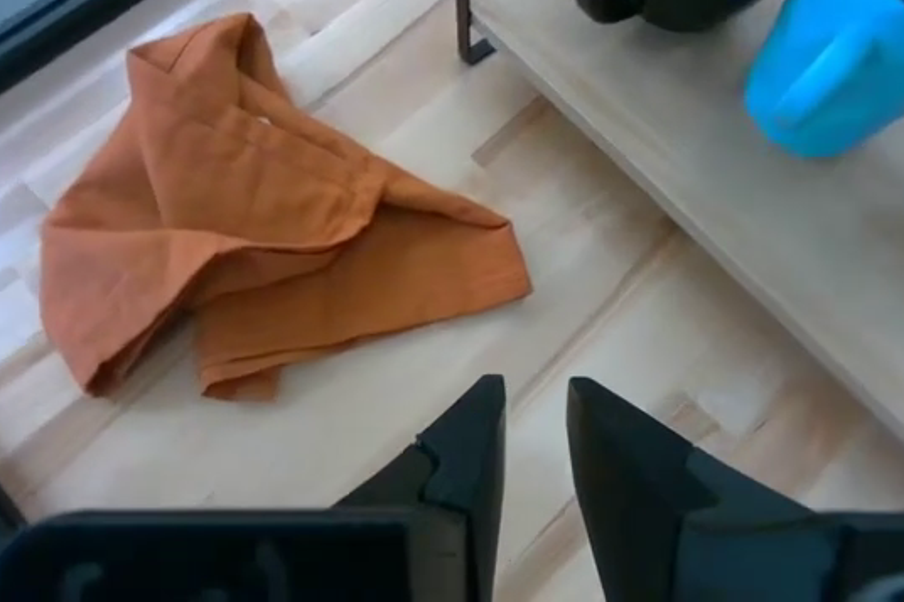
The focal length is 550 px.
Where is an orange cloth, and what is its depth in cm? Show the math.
Position in the image: (265, 215)
Endpoints: (178, 33), (310, 358)
Size in pixels = √((310 - 178)² + (358 - 33)²) = 351 px
Real size ≈ 20.0 cm
Depth = focal length × real size / size in pixels = 550 × 20.0 / 351 = 31.3 cm
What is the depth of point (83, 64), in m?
0.34
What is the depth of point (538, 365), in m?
0.30
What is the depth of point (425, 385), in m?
0.30
